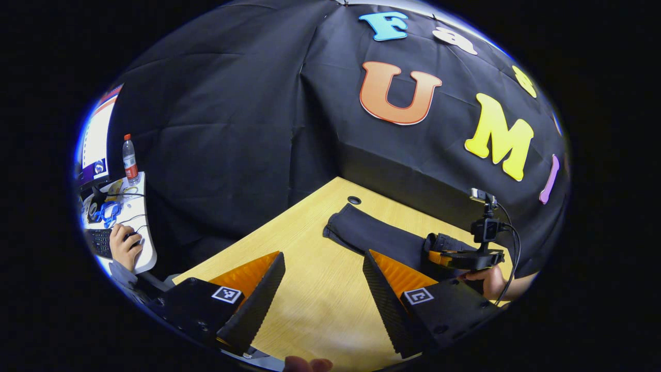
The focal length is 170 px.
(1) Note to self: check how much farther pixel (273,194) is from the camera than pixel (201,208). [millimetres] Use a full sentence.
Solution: Behind pixel (201,208), at a greater camera distance, sits pixel (273,194), by 207 millimetres.
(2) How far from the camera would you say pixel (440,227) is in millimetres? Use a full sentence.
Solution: The camera sees pixel (440,227) at a depth of 554 millimetres.
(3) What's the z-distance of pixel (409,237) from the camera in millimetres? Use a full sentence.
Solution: Measured from the camera, pixel (409,237) is 462 millimetres away.
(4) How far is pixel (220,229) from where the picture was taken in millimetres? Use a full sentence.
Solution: Pixel (220,229) is at a depth of 641 millimetres.
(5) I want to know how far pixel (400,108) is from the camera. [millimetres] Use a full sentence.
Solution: Pixel (400,108) lies at roughly 511 millimetres from the camera.
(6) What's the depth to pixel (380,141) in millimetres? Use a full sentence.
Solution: In camera coordinates, pixel (380,141) has a depth of 591 millimetres.
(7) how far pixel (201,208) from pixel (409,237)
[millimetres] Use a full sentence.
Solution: Taking depth into account, pixel (201,208) and pixel (409,237) are 807 millimetres apart.
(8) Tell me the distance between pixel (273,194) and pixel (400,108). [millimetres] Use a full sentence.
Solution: Pixel (273,194) and pixel (400,108) are 693 millimetres apart.
